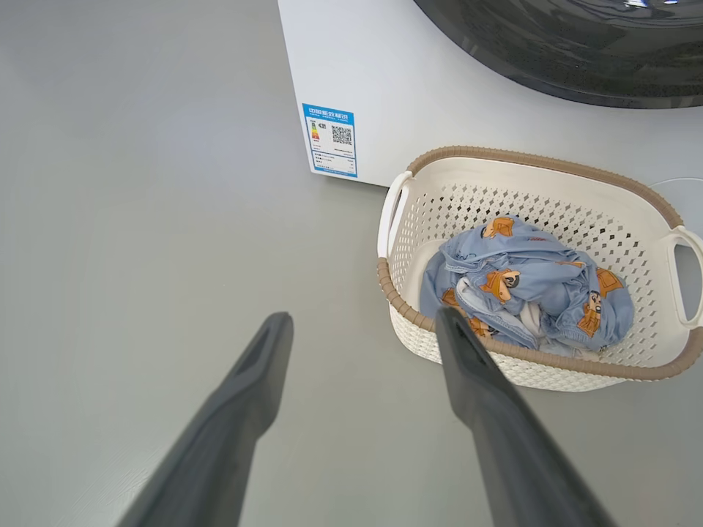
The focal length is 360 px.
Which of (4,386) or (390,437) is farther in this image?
(4,386)

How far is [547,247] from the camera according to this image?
36.4cm

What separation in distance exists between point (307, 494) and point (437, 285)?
25.0 centimetres

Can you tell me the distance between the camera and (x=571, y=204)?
0.39m

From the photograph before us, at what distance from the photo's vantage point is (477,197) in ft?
1.35

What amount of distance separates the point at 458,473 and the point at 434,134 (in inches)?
13.98

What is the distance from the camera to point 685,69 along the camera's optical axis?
23.8 cm

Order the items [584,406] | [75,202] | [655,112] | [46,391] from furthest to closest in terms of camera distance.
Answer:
[75,202] → [46,391] → [584,406] → [655,112]

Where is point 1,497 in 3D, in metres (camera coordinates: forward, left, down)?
(0.363, 0.350, 0.234)

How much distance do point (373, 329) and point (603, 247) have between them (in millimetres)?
282

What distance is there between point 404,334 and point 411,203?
0.456 ft

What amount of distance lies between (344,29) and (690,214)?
0.44 meters

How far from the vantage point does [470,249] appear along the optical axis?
0.39 metres

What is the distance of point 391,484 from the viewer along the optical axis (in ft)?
1.14

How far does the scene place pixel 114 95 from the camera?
664 mm

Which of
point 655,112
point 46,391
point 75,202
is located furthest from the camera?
point 75,202

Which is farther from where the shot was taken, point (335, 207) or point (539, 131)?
point (335, 207)

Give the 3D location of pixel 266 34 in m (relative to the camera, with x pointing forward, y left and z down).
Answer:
(0.739, 0.174, -0.473)

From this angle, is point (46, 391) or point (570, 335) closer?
point (570, 335)

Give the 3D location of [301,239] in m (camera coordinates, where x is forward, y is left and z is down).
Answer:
(0.491, 0.066, -0.031)

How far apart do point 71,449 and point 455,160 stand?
504mm

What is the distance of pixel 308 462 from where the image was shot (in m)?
0.36

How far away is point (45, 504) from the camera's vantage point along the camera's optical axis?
0.36 meters
